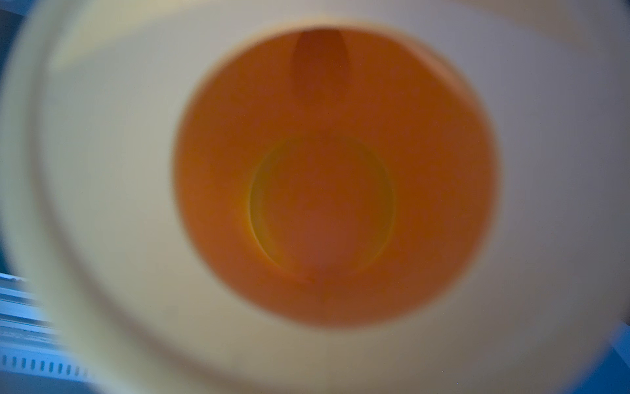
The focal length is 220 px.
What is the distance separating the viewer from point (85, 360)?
0.044 m

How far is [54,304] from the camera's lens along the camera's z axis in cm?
4.7
